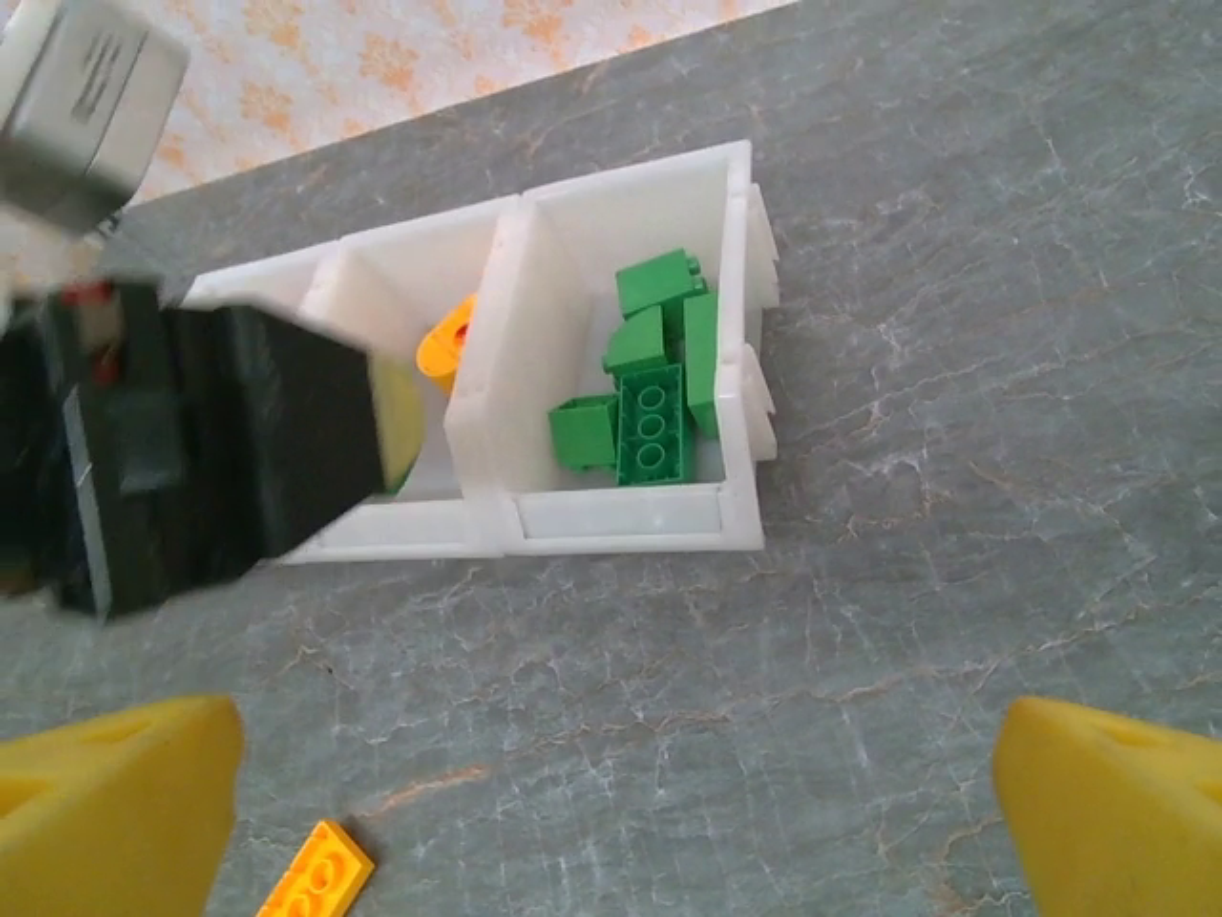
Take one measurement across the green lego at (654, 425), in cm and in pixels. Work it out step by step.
Real size ≈ 3.5 cm
Edge pixels: (619, 425), (690, 425)
Size in the image = 690 - 619 = 71 px
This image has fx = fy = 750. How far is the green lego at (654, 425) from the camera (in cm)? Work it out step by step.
Depth = focal length * real size / size in the image = 750 * 3.5 / 71 = 37.0 cm
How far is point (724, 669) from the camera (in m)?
0.307
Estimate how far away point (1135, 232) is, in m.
0.332
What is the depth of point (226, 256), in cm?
64.8
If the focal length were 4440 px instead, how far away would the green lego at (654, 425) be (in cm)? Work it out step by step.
Depth = focal length * real size / size in the image = 4440 * 3.5 / 71 = 218.9 cm
